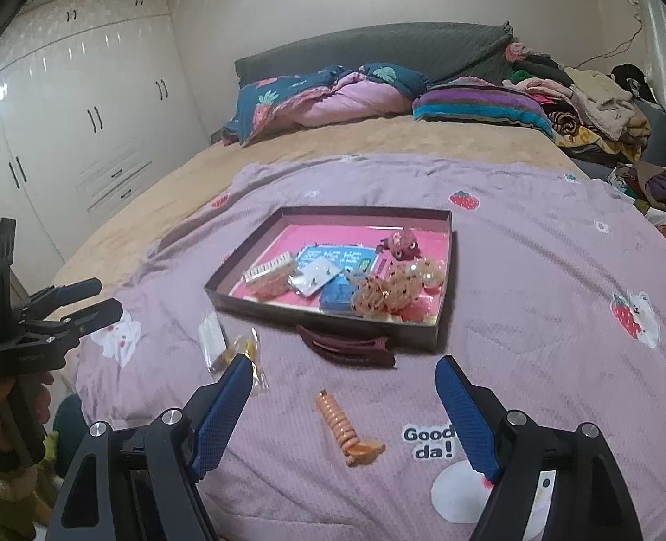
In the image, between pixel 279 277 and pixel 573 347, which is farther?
pixel 279 277

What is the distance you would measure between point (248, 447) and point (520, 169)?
75.4 cm

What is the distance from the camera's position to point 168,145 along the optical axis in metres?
2.195

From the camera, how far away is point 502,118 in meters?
0.897

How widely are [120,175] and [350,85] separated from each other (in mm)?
1954

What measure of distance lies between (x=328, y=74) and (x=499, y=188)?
1174 mm

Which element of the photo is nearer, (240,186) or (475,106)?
(240,186)

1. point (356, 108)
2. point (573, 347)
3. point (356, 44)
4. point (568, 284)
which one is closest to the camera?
point (573, 347)

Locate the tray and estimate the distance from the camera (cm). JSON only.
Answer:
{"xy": [328, 320], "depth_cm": 28.8}

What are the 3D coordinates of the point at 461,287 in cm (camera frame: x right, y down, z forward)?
(15.3, 1.9, 31.6)

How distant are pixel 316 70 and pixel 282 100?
2.843 feet

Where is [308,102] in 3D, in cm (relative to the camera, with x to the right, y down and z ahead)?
(-12.6, -81.1, 120.3)

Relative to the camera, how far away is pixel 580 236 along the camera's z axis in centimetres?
32.7

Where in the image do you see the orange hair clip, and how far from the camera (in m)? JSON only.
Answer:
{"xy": [347, 428], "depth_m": 0.216}

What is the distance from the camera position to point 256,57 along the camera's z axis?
5.961ft

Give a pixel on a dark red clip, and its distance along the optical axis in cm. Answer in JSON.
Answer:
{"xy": [347, 348], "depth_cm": 26.5}

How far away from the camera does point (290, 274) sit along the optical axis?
37.3cm

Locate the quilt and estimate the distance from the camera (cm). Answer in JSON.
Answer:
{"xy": [555, 283], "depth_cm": 28.1}

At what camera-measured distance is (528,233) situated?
1.184ft

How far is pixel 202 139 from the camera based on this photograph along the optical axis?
8.396 ft

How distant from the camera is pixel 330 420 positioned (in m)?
0.228
